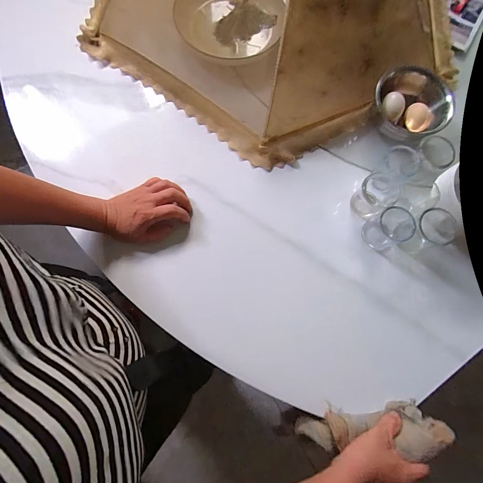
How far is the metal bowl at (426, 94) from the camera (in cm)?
49.4
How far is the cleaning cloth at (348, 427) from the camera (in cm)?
39.5
